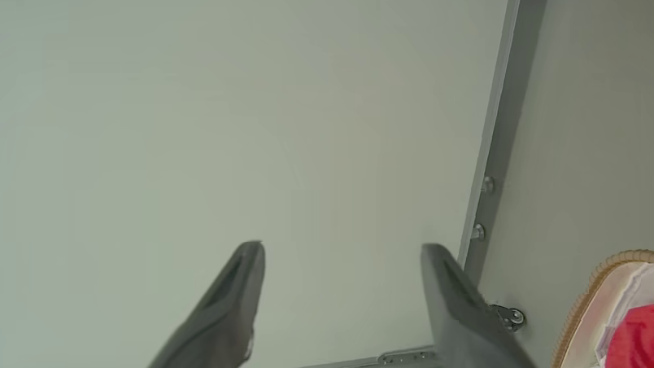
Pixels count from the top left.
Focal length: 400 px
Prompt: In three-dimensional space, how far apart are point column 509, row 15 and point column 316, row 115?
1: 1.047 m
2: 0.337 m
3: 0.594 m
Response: 2

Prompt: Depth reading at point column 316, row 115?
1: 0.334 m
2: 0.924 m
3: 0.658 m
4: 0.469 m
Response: 3

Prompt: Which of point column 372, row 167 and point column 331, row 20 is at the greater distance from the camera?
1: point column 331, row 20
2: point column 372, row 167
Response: 2

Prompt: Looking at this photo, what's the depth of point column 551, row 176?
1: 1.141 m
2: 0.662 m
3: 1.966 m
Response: 2

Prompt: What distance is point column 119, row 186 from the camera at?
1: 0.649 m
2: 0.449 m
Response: 1

